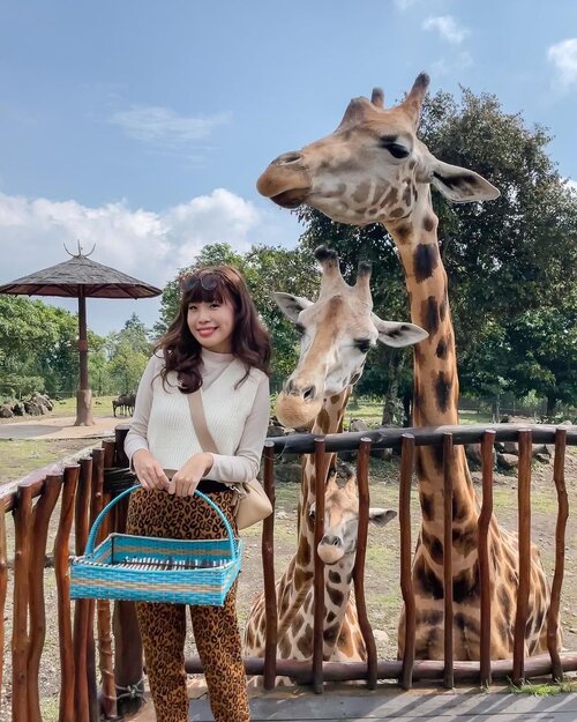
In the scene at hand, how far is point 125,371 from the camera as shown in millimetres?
32375

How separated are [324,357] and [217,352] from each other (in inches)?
26.0

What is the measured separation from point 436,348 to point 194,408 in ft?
4.52

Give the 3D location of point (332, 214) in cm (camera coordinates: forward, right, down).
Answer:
(253, 18, -59)

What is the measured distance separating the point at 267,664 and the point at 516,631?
108cm

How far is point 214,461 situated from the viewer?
1834mm

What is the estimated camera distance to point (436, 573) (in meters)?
2.91

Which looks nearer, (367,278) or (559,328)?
(367,278)

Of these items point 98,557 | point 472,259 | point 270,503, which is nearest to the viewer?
point 98,557

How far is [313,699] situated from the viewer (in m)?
2.64

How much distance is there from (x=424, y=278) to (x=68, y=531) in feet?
5.95

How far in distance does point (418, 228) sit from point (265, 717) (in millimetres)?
2144

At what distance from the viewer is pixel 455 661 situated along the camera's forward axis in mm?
2830

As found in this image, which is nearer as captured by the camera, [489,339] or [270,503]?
[270,503]

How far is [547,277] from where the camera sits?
11.6 metres

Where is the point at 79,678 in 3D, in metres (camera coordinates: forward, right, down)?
(2.28, -0.75, 1.14)

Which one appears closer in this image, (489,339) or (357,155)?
(357,155)

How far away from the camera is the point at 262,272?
46.7 ft

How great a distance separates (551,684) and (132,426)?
2140mm

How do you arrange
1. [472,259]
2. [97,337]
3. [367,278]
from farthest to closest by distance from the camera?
[97,337], [472,259], [367,278]

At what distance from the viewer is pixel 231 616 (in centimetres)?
198

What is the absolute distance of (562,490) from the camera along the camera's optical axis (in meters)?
2.78

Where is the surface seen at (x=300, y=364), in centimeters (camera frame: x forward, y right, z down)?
(258, 5, 1)
